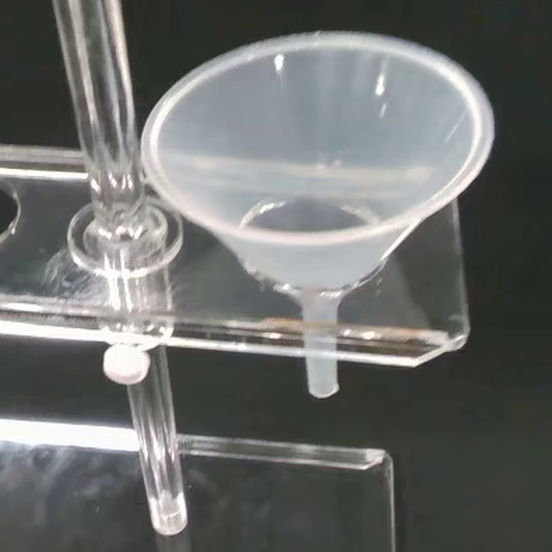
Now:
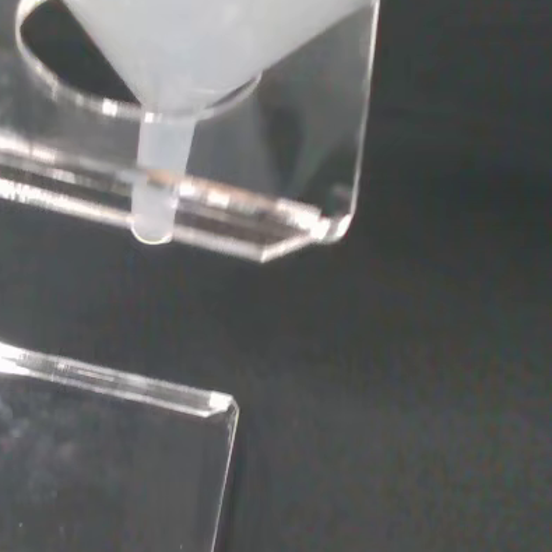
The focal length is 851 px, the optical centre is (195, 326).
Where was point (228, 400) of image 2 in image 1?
[381, 453]
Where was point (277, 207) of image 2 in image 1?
[418, 335]
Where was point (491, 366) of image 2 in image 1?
out of view
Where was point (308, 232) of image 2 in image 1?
[441, 346]
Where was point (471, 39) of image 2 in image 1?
[529, 110]
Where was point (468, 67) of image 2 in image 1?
[531, 136]
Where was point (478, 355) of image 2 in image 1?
out of view
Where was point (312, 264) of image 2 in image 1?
hidden
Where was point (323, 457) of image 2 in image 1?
[467, 488]
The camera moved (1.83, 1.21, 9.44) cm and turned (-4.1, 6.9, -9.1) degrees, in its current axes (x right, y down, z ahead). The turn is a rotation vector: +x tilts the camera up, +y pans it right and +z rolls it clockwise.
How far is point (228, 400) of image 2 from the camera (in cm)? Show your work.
Same point in image 1: (381, 453)
Lens distortion: small
Corrected for the turn = (381, 453) rotated by (4.1, -6.9, 9.1) degrees = (258, 409)
Disparity in x = 258 − 228 = 30 px
Pixels from centre = 258 − 195 = 63 px
Depth = (focal length × move right − pixels from centre × move ahead) ÷ disparity = (851 × 1.83 − 63 × 9.44) ÷ 30 = (1557.33 − 594.72) ÷ 30 = 962.61 ÷ 30 = 32.1 cm
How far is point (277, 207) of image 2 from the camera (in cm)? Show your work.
Same point in image 1: (418, 335)
Lens distortion: small
Corrected for the turn = (418, 335) rotated by (4.1, -6.9, 9.1) degrees = (312, 301)
Disparity in y = 301 − 207 = 94 px
Pixels from centre = 301 − 326 = -25 px
Depth = (focal length × move down − pixels from centre × move ahead) ÷ disparity = (851 × 1.21 − (-25) × 9.44) ÷ 94 = (1029.71 − (-236)) ÷ 94 = 1265.71 ÷ 94 = 13.5 cm
